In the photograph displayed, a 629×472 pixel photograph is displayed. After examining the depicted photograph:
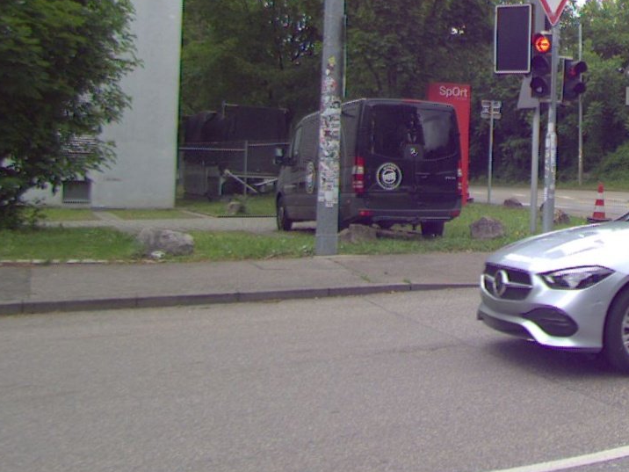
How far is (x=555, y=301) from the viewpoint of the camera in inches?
268

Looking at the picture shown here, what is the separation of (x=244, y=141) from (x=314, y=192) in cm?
1806

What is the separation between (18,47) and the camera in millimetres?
13878

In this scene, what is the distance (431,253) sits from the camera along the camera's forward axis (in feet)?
40.7

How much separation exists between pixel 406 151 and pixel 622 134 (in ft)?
138

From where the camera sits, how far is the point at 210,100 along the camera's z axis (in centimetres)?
3563

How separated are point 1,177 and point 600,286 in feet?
37.1

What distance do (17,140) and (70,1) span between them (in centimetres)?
276

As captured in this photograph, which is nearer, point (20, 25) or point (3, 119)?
point (20, 25)

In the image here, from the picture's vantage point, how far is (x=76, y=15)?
583 inches

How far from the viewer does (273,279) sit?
10209 millimetres

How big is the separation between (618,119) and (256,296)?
5261cm

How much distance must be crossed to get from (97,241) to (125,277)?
8.46 feet

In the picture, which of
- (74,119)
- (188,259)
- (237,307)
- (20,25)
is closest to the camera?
(237,307)

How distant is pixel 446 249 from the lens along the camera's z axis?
42.6ft

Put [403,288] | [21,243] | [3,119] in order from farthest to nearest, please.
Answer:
[3,119]
[21,243]
[403,288]

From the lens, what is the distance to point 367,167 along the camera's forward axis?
46.6ft

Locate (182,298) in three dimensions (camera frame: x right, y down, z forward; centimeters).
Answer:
(-129, 60, 965)

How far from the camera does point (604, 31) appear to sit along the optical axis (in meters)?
53.0

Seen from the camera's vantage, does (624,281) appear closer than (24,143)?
Yes

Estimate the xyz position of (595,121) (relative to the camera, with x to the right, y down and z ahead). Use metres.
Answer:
(17.70, -6.87, 52.66)

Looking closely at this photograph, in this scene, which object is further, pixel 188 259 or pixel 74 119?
pixel 74 119

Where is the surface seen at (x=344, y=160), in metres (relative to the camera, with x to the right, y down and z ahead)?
(0.51, -1.17, 14.21)
